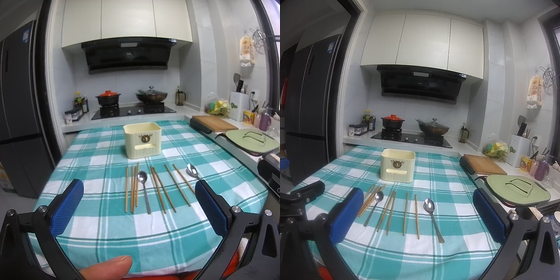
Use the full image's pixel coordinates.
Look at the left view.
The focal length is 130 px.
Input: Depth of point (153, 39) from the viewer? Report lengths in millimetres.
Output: It's 963mm away.
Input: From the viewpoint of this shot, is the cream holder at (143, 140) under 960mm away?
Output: yes
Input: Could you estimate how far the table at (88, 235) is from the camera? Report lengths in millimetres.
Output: About 255mm from the camera.
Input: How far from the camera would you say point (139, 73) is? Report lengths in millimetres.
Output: About 1408mm.
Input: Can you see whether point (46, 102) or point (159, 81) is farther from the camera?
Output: That would be point (159, 81).
